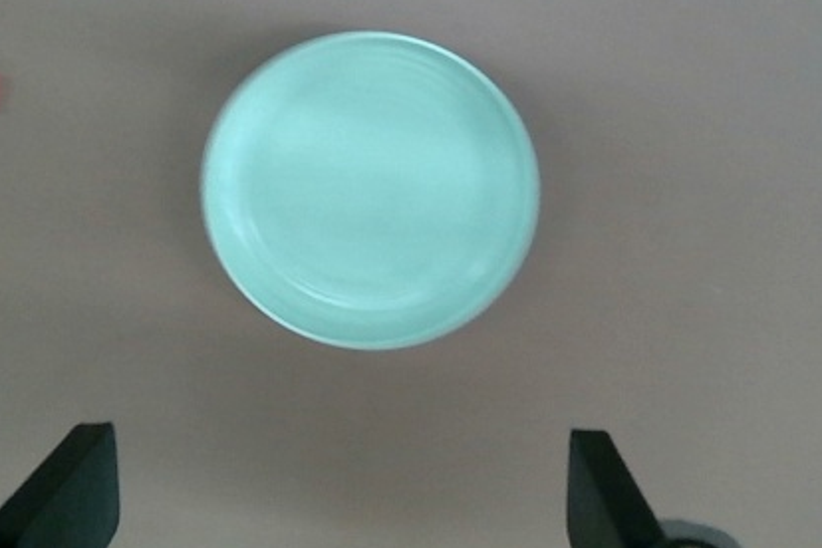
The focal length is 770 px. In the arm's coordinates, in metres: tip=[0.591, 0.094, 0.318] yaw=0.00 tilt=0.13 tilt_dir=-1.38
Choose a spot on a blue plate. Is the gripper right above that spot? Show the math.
Blue plate: pixel (370, 183)
Where the gripper would land: (363, 138)
Offset right in the picture ~ 0.003 m
Offset up in the picture ~ -0.029 m
Picture right, in the arm's axes = (cos(yaw), sin(yaw)) = (cos(0.00), sin(0.00)) = (1.000, 0.000)
Picture up, in the arm's axes = (-sin(yaw), cos(yaw)) = (0.000, 1.000)
Move = offset right * picture right + offset up * picture up = 0.003 * (1.000, 0.000) + (-0.029) * (0.000, 1.000) = (0.003, -0.029) m
New position = tip + move = (0.591, 0.094) + (0.003, -0.029) = (0.594, 0.065) m
Distance to move = sqrt(0.003**2 + (-0.029)**2) = 0.029 m
Lined up (within 0.02 m)? 0.029 >= 0.02, so no
